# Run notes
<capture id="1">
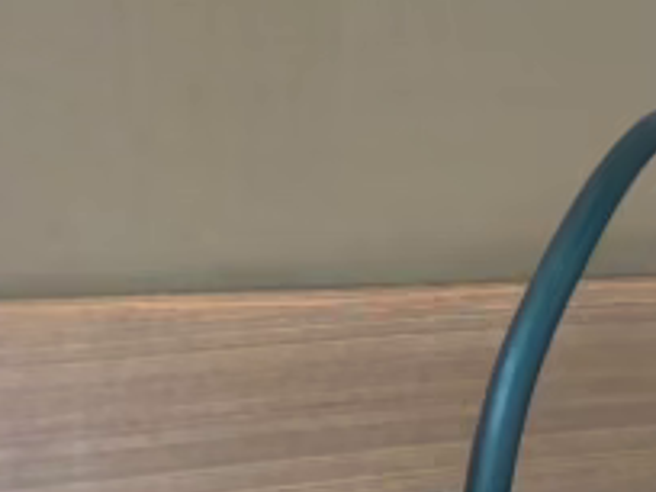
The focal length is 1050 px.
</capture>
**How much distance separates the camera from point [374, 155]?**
521 millimetres from the camera.

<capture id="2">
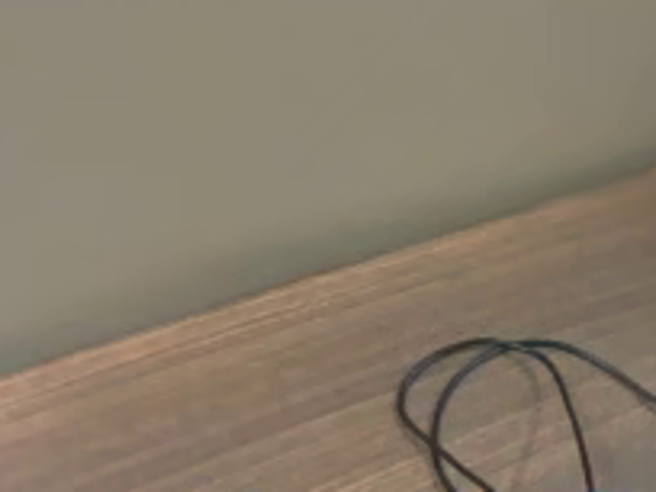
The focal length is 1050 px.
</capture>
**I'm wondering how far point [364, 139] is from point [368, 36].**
Best guess: 70 millimetres.

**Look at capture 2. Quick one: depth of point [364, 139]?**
Approximately 605 millimetres.

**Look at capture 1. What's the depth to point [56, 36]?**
I'd say 468 millimetres.

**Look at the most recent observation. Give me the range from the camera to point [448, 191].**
The camera is 665 millimetres from point [448, 191].

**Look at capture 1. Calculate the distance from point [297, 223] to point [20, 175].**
Estimated: 135 millimetres.

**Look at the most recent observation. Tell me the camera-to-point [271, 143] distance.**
Depth: 577 millimetres.

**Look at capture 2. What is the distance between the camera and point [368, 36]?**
That's 556 millimetres.

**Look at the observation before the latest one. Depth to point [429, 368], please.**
About 532 millimetres from the camera.

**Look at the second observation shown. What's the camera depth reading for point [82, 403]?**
Close to 568 millimetres.

